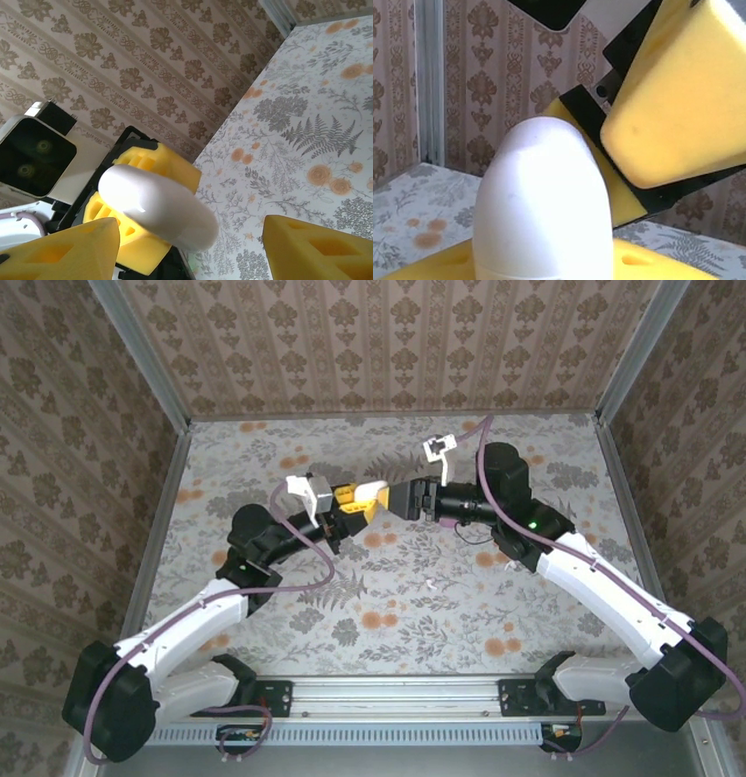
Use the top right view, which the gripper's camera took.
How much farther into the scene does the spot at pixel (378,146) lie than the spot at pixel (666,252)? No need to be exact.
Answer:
Roughly 15 cm.
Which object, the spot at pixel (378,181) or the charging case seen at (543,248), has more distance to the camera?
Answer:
The spot at pixel (378,181).
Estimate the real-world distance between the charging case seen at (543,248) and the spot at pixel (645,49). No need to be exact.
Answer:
Roughly 6 cm.
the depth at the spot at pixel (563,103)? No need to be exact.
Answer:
Roughly 17 cm.
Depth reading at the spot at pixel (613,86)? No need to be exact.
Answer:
Roughly 19 cm.
